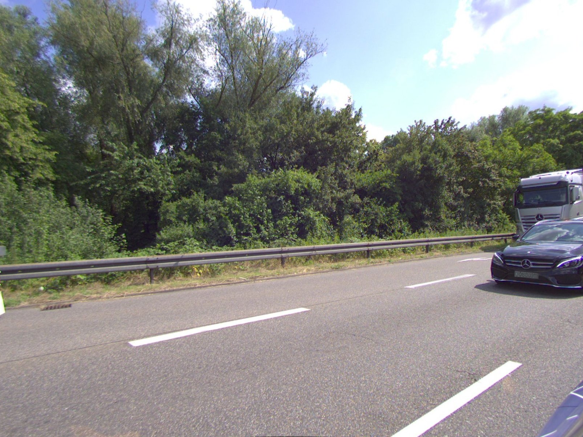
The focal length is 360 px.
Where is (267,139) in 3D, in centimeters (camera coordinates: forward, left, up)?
(2091, 136, 442)

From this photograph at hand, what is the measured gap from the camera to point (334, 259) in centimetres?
1387

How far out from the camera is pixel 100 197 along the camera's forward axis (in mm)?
21771

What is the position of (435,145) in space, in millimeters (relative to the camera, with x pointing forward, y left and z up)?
(22207, -8866, 4307)

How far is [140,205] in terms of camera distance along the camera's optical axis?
903 inches

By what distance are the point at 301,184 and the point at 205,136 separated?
9.69 m

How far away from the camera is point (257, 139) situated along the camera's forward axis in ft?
68.0

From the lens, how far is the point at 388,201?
67.8 feet

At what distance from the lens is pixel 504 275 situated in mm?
7920

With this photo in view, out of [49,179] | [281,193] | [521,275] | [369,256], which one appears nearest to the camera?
[521,275]

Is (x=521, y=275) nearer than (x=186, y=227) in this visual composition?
Yes

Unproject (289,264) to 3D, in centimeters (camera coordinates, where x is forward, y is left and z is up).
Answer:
(1144, 6, -141)

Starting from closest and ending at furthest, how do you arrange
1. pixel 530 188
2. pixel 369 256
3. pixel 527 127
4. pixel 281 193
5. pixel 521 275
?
pixel 521 275 < pixel 369 256 < pixel 281 193 < pixel 530 188 < pixel 527 127

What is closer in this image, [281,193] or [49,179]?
[281,193]

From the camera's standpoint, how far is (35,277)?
772 centimetres

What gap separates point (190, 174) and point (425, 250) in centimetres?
1359

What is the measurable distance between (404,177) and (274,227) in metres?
9.80

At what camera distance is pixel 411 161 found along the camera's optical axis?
2070cm

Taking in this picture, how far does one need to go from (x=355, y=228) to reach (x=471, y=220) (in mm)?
11613

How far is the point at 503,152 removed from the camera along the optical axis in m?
35.2

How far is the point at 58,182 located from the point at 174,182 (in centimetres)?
659

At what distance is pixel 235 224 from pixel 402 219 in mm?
9876
